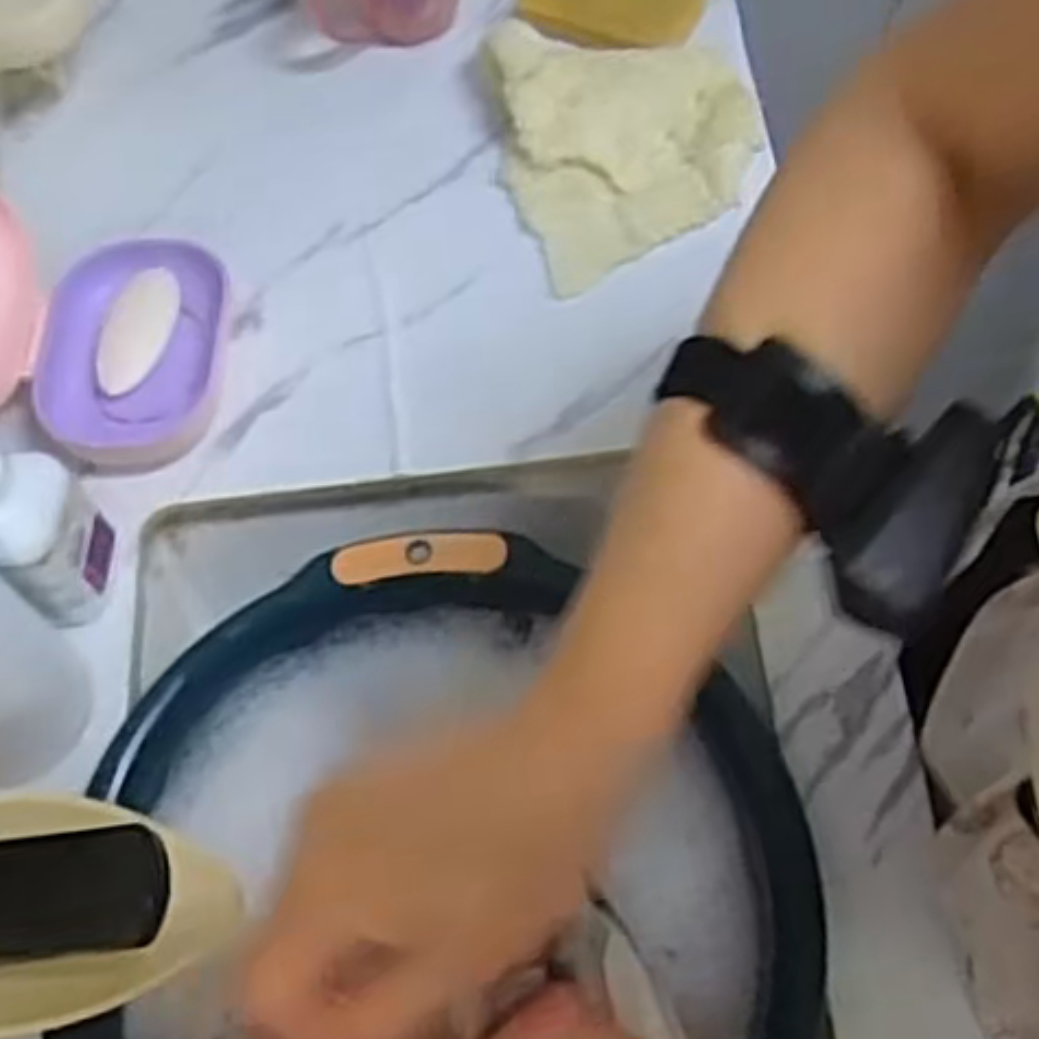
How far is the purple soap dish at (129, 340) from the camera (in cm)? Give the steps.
Edge pixels: (129, 240), (129, 468)
True size ≈ 12.2 cm
Size in the image = 468 - 240 = 228 px
Focal length ≈ 1360 px
Depth = focal length * true size / size in the image = 1360 * 12.2 / 228 = 72.8 cm
